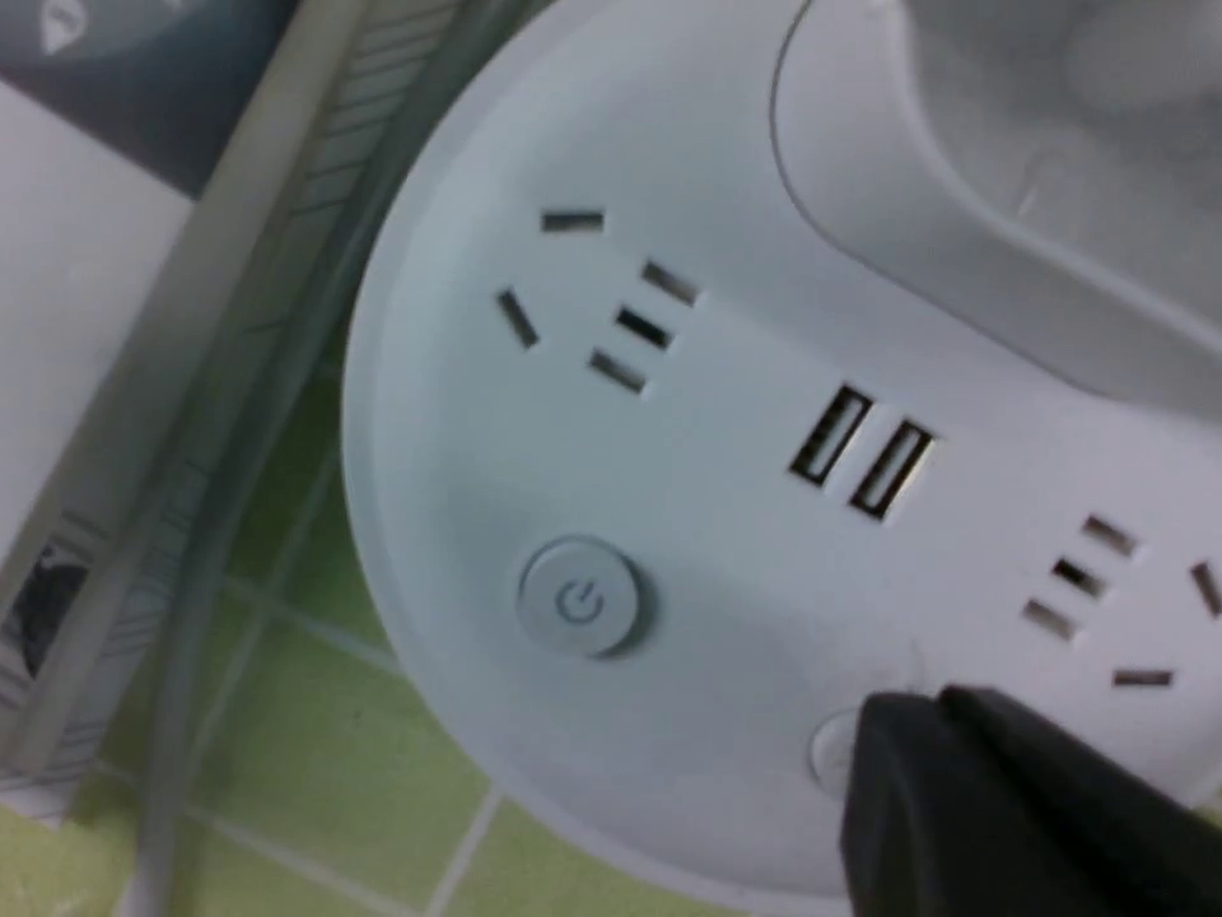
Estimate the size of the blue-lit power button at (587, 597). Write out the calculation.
True span ≈ 1.6 cm
Opposite edges: (522, 579), (638, 612)
Span in the image = √((638 − 522)² + (612 − 579)²) = 121 px
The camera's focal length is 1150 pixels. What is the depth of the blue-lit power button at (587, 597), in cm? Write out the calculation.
Distance from the camera = focal length × true span ÷ span in the image = 1150 × 1.6 ÷ 121 = 15.2 cm
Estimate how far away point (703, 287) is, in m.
0.142
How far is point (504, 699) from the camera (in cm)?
15.6
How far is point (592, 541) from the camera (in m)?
0.148
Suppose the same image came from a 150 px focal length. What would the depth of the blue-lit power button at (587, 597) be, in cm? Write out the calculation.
Distance from the camera = focal length × true span ÷ span in the image = 150 × 1.6 ÷ 121 = 2.0 cm
